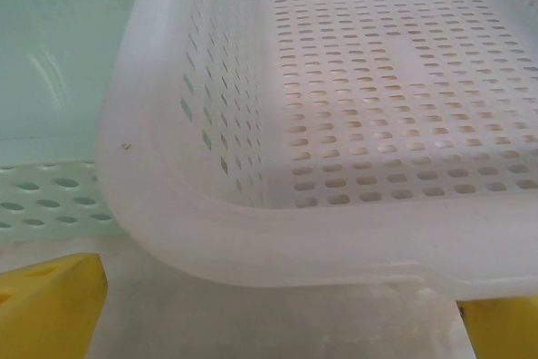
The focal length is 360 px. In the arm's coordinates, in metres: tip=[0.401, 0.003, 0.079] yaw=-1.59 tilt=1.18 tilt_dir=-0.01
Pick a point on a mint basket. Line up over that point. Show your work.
Mint basket: at (47, 59)
Going straight down, the gripper lands at: (280, 336)
Offset right in the picture ≈ -0.174 m
Offset up in the picture ≈ 0.183 m
Picture right, in the arm's axes = (cos(yaw), sin(yaw)) = (cos(-1.59), sin(-1.59)) = (-0.019, -1.000)
Picture up, in the arm's axes = (-sin(yaw), cos(yaw)) = (1.000, -0.019)
Move = offset right · picture right + offset up · picture up = -0.174 · (-0.019, -1.000) + 0.183 · (1.000, -0.019) = (0.186, 0.171) m
Target = tip + move = (0.401, 0.003) + (0.186, 0.171) = (0.587, 0.174) m
Length of the move = √(0.186² + 0.171²) = 0.253 m
Lined up already (within 0.02 m)? 0.253 ≥ 0.02, so no
